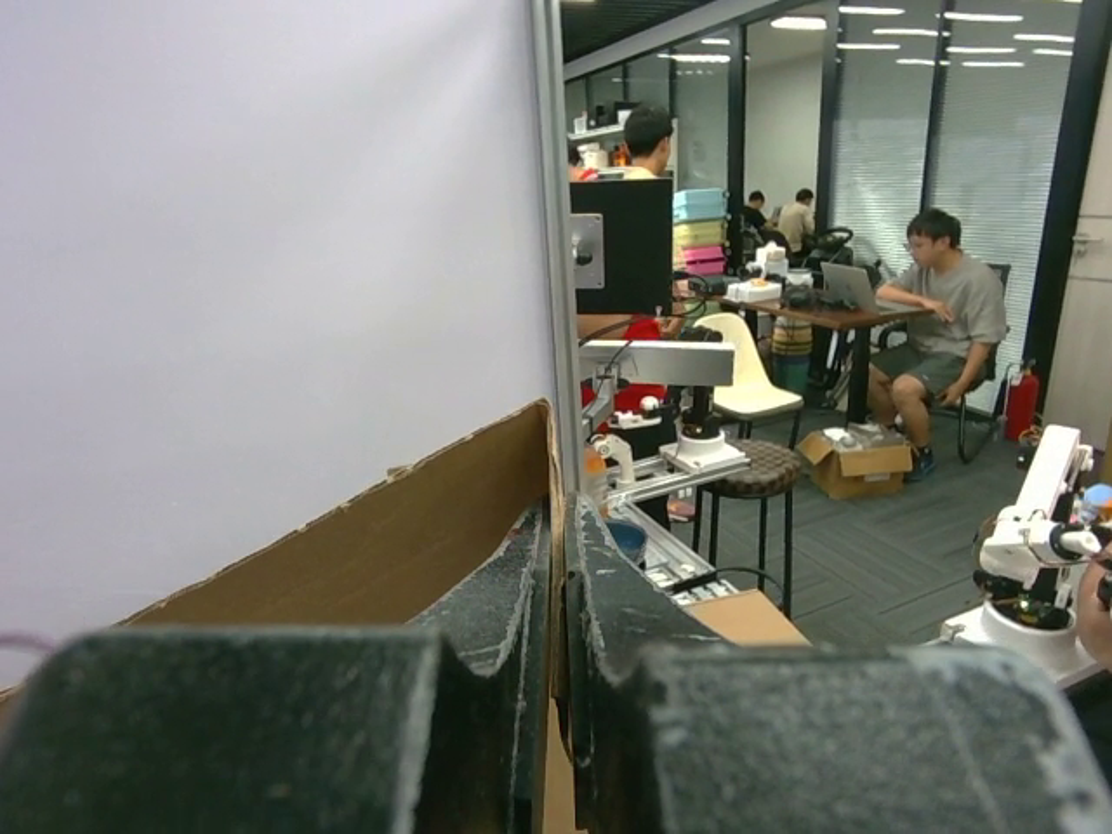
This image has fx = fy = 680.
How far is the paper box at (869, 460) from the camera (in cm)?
290.7
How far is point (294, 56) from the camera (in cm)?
70.7
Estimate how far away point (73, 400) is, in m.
0.711
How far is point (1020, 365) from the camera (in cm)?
351.8
